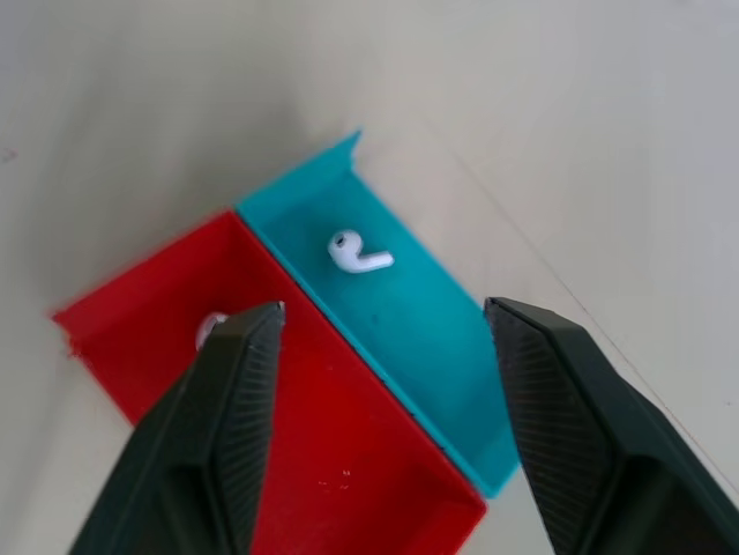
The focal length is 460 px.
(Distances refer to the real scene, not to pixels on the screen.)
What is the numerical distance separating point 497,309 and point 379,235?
0.16 m

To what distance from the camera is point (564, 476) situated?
0.226 feet

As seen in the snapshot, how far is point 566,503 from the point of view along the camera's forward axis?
0.07m

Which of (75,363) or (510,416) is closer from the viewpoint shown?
(510,416)

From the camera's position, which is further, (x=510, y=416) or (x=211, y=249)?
(x=211, y=249)

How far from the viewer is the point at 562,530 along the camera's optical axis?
0.07m

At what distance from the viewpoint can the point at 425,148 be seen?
0.982 feet

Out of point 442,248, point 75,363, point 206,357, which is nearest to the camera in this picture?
point 206,357

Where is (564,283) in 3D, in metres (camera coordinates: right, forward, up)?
(0.126, 0.287, -0.004)

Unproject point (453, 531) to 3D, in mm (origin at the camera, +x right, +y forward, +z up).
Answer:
(36, 183, -103)

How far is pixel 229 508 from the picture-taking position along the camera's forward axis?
66mm

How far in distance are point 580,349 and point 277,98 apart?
25.5 centimetres

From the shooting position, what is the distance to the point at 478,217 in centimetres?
28.9

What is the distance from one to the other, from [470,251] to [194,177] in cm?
16.3

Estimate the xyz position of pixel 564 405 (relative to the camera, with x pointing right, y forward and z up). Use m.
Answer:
(0.030, 0.068, -0.019)

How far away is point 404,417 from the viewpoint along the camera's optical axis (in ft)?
0.63

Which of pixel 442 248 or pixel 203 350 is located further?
pixel 442 248

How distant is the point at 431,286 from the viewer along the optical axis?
254mm

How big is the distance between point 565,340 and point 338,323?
0.425 ft

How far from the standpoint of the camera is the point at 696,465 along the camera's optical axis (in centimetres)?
5.9

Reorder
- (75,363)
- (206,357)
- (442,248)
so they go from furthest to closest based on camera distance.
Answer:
(442,248) > (75,363) > (206,357)

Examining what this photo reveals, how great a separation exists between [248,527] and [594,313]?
266 mm

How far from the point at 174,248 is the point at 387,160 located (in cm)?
14.7
